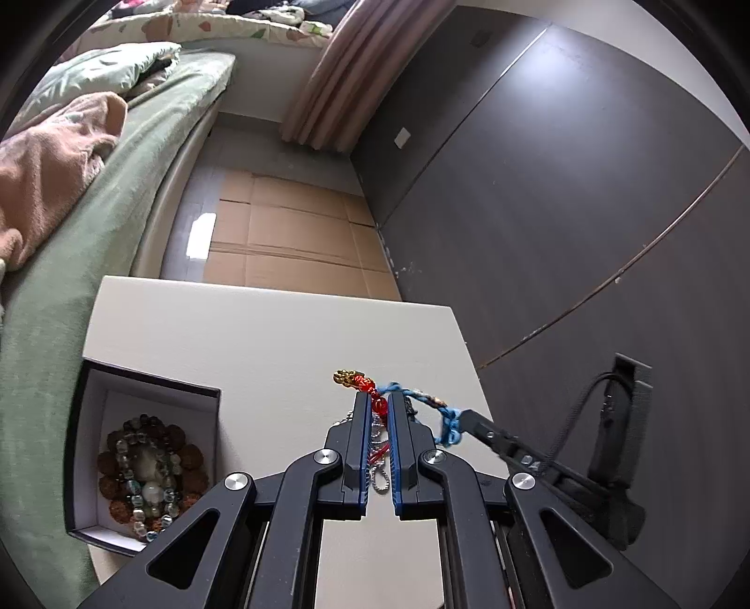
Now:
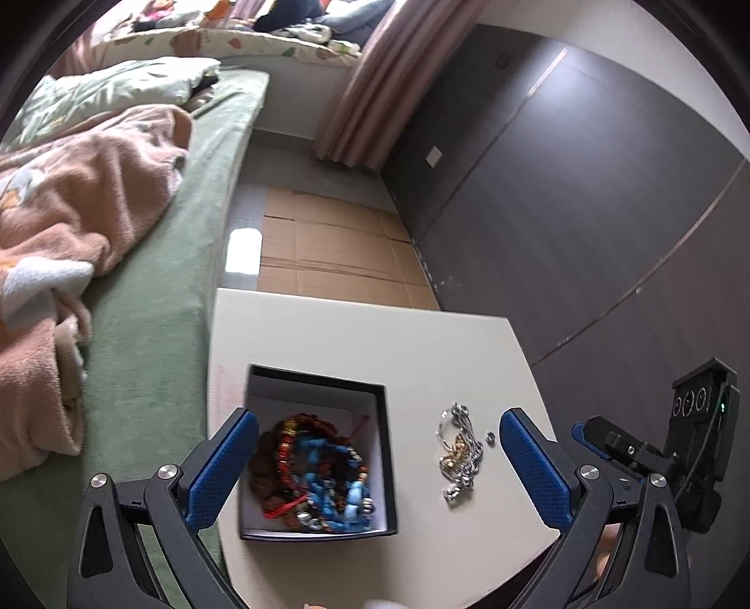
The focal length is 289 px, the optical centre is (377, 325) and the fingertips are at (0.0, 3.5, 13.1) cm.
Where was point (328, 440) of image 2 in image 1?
[166, 446]
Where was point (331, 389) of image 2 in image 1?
[171, 390]
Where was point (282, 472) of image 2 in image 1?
[121, 476]
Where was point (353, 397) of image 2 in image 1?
[196, 400]
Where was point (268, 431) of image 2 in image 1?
[116, 431]
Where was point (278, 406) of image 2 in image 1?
[133, 403]
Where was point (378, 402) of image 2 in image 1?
[217, 406]
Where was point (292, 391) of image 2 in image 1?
[139, 390]
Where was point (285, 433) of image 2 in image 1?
[124, 435]
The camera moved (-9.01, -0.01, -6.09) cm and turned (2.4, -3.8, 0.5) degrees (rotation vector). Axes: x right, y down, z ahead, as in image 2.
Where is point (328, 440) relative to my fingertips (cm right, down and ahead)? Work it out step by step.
In image 1: (166, 446)
Lens distortion: too large to triangulate
Depth by eye ≈ 20.1 cm
Right of the camera ≈ -3.6 cm
Down from the camera ≈ 8.6 cm
From the fingertips = (right, down, depth) - fingertips = (-3.6, 8.6, 20.1) - (0.0, 3.5, 13.1) = (-3.6, 5.1, 7.0) cm
Between the fingers? no
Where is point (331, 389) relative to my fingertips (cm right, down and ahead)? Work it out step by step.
In image 1: (171, 390)
Lens distortion: too large to triangulate
Depth by eye ≈ 21.2 cm
Right of the camera = (x - centre x) × depth / focal length = (331 - 377) × 21.2 / 289 = -3.4 cm
Down from the camera = (y - centre y) × depth / focal length = (389 - 325) × 21.2 / 289 = 4.7 cm
From the fingertips = (right, down, depth) - fingertips = (-3.4, 4.7, 21.2) - (0.0, 3.5, 13.1) = (-3.4, 1.2, 8.1) cm
Between the fingers? no
